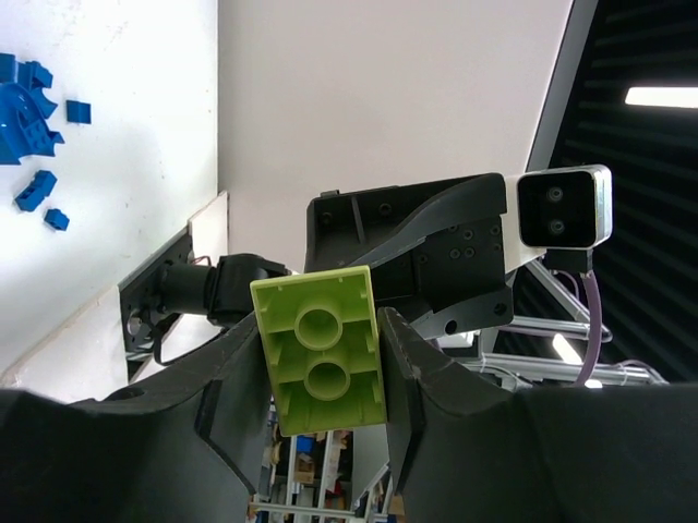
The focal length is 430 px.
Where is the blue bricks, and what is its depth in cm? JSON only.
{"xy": [24, 104], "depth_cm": 26.2}
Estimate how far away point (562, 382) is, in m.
0.90
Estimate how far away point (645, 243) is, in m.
2.56
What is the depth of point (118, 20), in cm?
36.9
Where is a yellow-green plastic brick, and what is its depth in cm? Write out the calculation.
Location: (317, 339)
Opposite edges: (309, 274), (331, 429)
Apparent span = √((331 − 309)² + (429 − 274)²) = 157 px
Real span ≈ 4.5 cm
Distance from the camera = focal length × real span / apparent span = 430 × 4.5 / 157 = 12.3 cm
